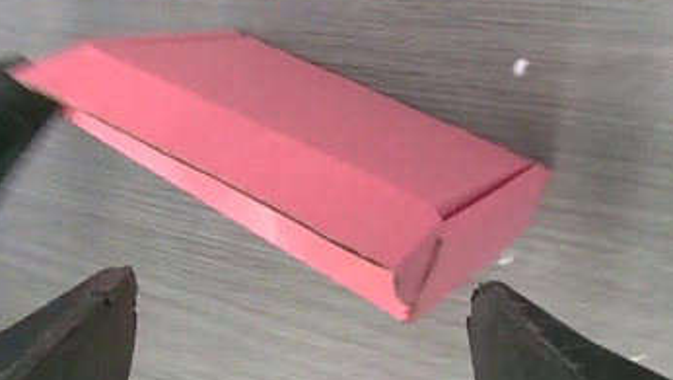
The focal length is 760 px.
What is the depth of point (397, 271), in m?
0.170
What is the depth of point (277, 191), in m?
0.188
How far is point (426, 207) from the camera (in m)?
0.181
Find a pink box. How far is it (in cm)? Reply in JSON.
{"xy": [370, 190], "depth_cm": 18.6}
